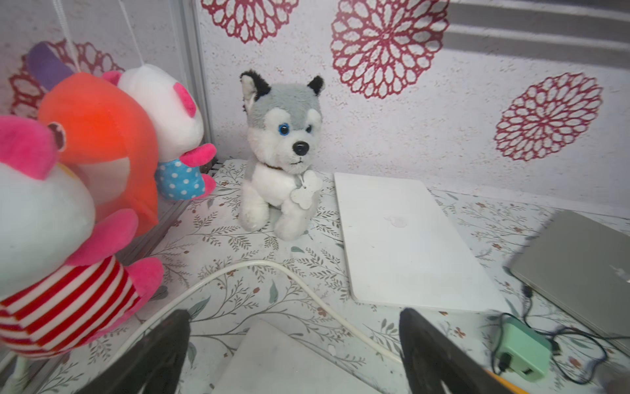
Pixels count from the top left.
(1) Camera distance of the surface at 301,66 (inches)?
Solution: It's 17.3 in away.
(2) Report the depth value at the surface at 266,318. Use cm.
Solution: Approximately 26.5 cm.
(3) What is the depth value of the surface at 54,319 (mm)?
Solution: Somewhere near 156 mm.
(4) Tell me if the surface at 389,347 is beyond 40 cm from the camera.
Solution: No
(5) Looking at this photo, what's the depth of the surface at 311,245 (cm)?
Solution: Approximately 35.4 cm.
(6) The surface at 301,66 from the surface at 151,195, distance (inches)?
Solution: Roughly 13.8 in.
